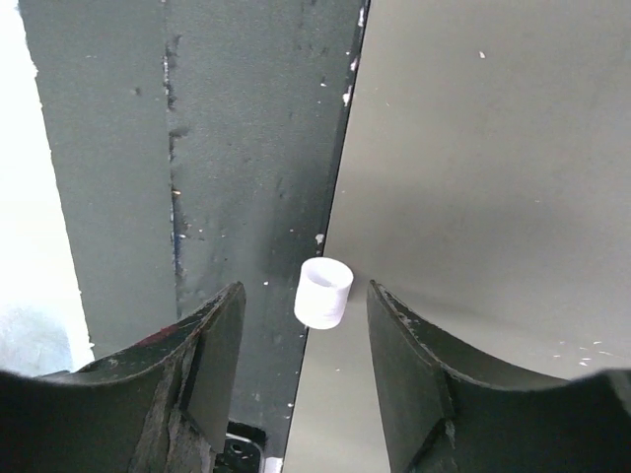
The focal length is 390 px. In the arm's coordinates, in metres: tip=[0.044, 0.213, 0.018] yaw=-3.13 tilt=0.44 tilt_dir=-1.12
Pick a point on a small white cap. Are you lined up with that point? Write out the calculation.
Small white cap: at (325, 283)
Going straight down, the gripper lands at: (305, 292)
Error right in the image ≈ 0.007 m
Error up in the image ≈ 0.003 m
Image right, in the arm's axes = (cos(yaw), sin(yaw)) = (cos(-3.13), sin(-3.13)) = (-1.000, -0.012)
Image up, in the arm's axes = (-sin(yaw), cos(yaw)) = (0.012, -1.000)
Move = error right · image right + error up · image up = 0.007 · (-1.000, -0.012) + 0.003 · (0.012, -1.000) = (-0.007, -0.003) m
Target = tip + move = (0.044, 0.213) + (-0.007, -0.003) = (0.037, 0.210) m
Length of the move = √((-0.007)² + (-0.003)²) = 0.008 m
Lined up (within 0.02 m)? 0.008 < 0.02, so yes
